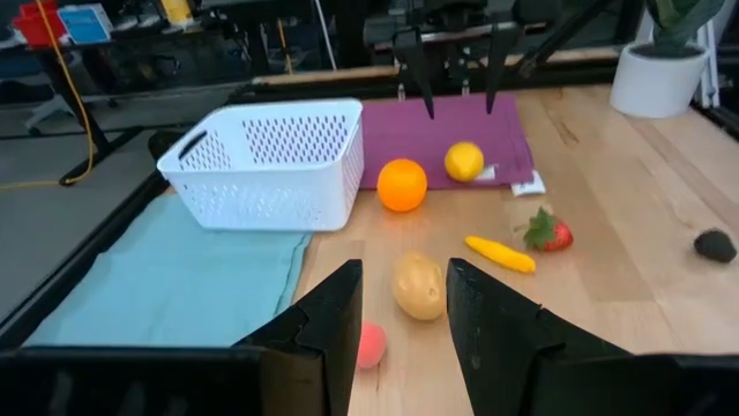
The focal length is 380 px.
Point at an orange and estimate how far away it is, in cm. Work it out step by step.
Pixel: (401, 180)
Edges: (402, 158), (402, 212)
Apparent size = 212 - 158 = 54 px
Actual size ≈ 5.5 cm
Depth = focal length × actual size / apparent size = 380 × 5.5 / 54 = 38.7 cm
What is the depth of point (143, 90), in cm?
337.7
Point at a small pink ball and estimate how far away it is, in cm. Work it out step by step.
Pixel: (373, 340)
Edges: (369, 367), (375, 325)
Apparent size = √((375 - 369)² + (367 - 325)²) = 42 px
Actual size ≈ 2.8 cm
Depth = focal length × actual size / apparent size = 380 × 2.8 / 42 = 25.3 cm
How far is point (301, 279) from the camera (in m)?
0.341
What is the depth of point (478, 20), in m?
0.348
